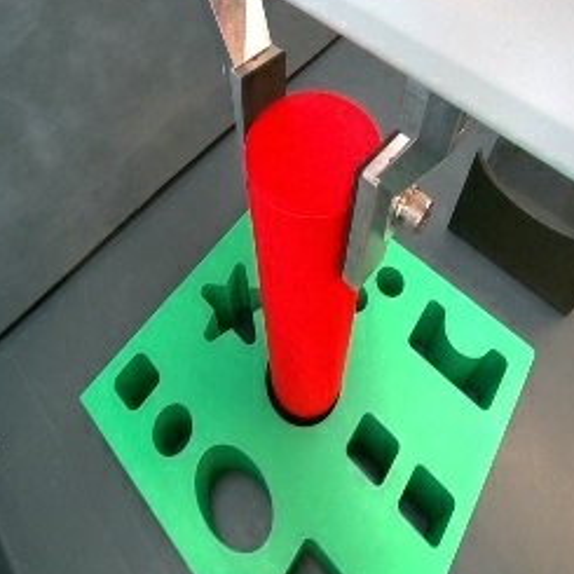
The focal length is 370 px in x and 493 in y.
point (x=352, y=483) vs point (x=214, y=474) closest: Point (x=352, y=483).
point (x=200, y=312) vs point (x=462, y=17) closest: Point (x=462, y=17).
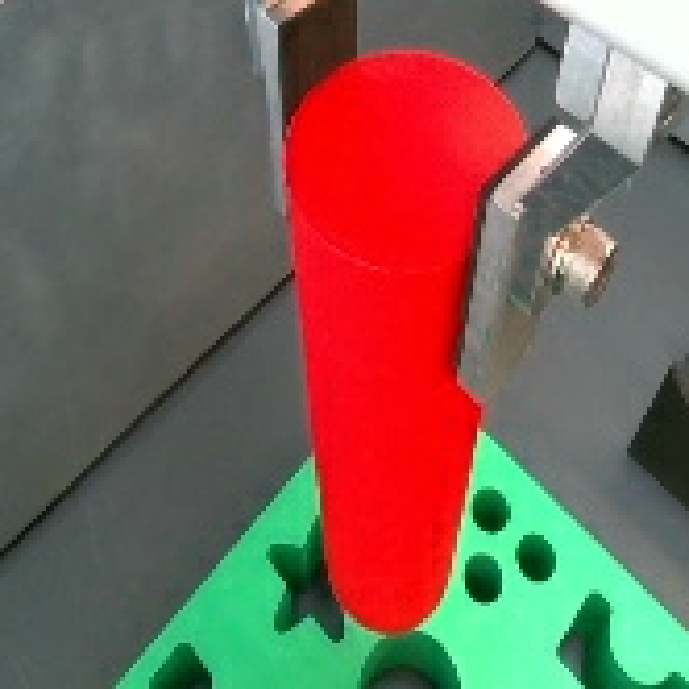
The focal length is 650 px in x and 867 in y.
point (x=118, y=309) vs point (x=529, y=508) closest: Point (x=529, y=508).
point (x=325, y=549) vs point (x=68, y=280) closest: Point (x=325, y=549).
